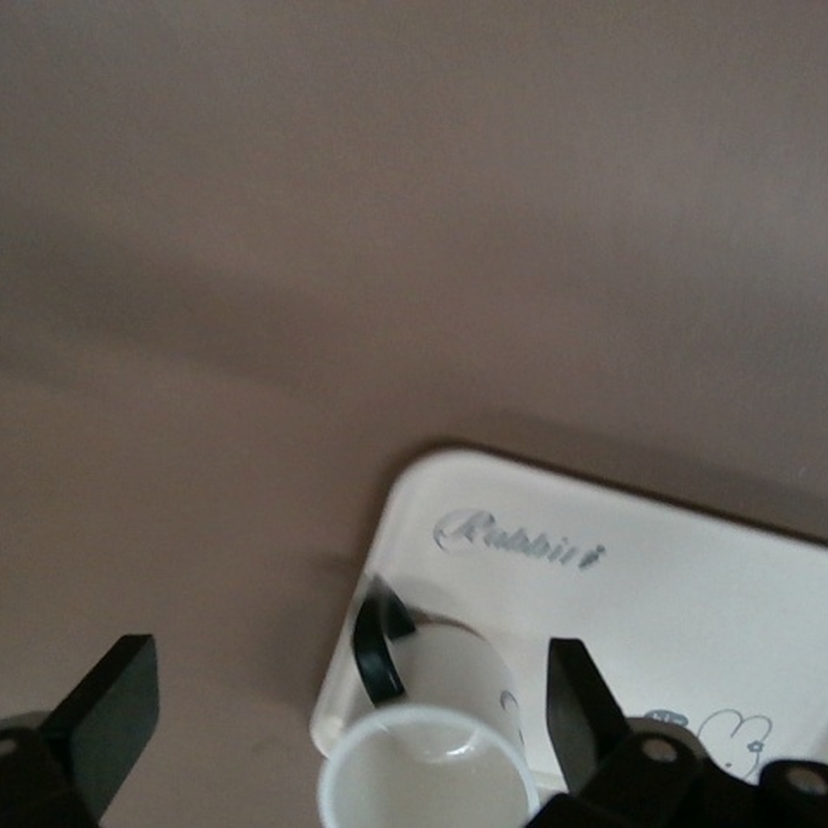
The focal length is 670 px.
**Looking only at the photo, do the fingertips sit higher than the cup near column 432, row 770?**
yes

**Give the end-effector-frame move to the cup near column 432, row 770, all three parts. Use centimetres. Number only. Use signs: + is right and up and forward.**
2.9, -12.2, 15.0

